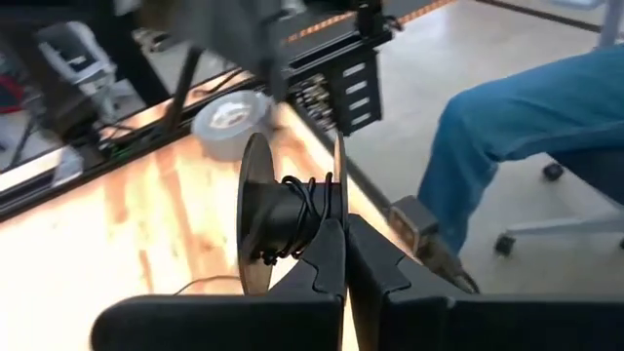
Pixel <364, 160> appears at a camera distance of 57.9 inches.
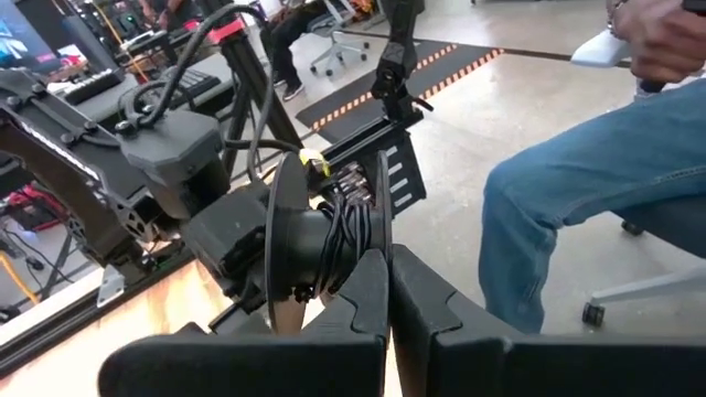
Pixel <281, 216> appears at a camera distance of 5.2 inches.
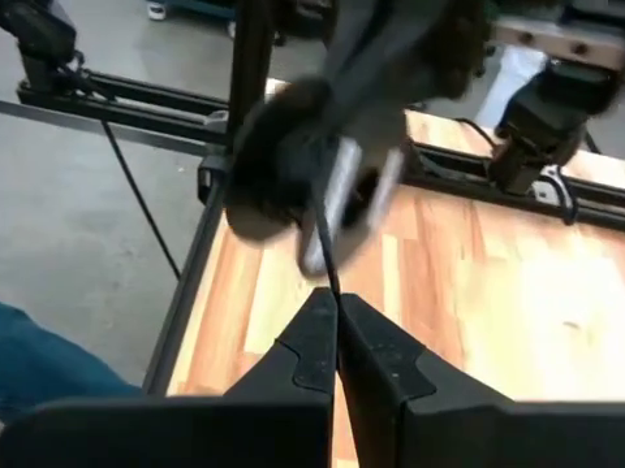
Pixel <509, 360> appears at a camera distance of 16.5 inches.
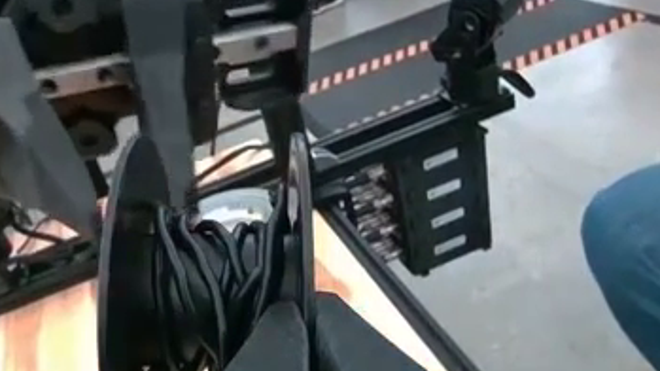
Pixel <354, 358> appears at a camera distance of 3.1 inches.
